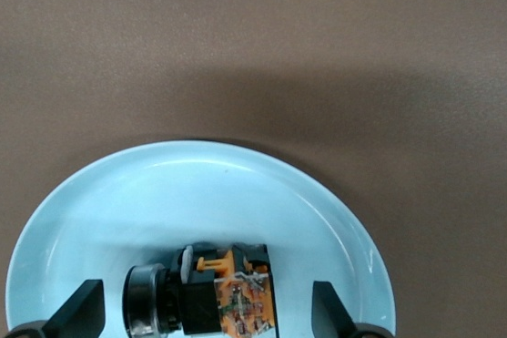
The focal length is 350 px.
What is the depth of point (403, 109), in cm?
15.6
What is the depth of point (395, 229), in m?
0.170
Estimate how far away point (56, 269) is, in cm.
17.8
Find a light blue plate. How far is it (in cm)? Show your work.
Pixel: (149, 199)
Edge pixels: (11, 261), (382, 261)
Size in pixels = 382 - 11 = 371 px
Actual size ≈ 17.1 cm
Distance from the camera = focal length * actual size / size in pixels = 350 * 17.1 / 371 = 16.1 cm
